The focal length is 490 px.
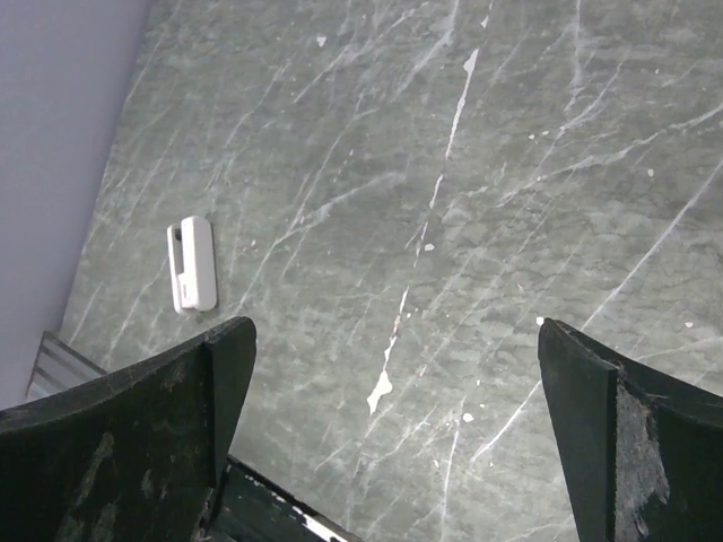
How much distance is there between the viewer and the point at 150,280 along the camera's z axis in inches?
24.34

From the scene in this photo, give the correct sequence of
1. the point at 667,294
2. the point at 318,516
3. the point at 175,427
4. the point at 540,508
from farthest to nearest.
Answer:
the point at 318,516 → the point at 540,508 → the point at 667,294 → the point at 175,427

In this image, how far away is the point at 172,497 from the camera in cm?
10.3

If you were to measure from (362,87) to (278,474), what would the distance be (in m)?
0.379

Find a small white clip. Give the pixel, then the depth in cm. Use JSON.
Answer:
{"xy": [192, 263], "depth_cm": 53.7}

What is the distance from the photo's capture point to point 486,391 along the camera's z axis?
1.221 ft

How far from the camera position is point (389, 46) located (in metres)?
0.465

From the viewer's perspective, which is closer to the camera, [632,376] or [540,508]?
[632,376]

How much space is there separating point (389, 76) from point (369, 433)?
0.326m

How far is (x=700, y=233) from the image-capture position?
0.993 ft

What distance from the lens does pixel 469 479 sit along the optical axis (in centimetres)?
37.1

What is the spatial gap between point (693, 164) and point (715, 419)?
319 mm

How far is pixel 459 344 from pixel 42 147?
592 mm

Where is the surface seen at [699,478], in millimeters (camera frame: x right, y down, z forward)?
(45, 28, 60)

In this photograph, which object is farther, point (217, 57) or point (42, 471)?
point (217, 57)

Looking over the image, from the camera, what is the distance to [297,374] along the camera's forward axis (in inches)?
18.75

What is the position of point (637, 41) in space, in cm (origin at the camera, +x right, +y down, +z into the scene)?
(20.4, -17.0, 33.9)

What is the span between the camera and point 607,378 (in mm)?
89
